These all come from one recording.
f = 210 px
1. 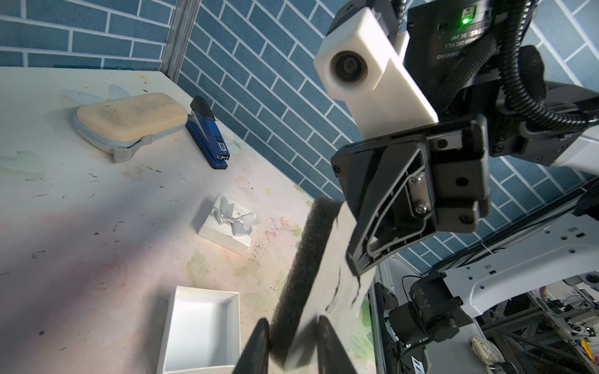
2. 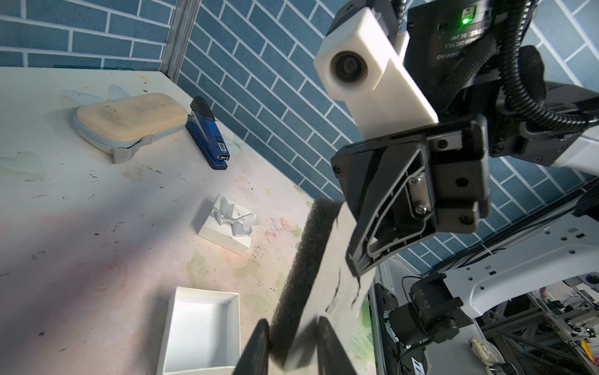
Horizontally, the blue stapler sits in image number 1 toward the left.
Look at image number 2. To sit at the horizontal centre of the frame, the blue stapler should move right.
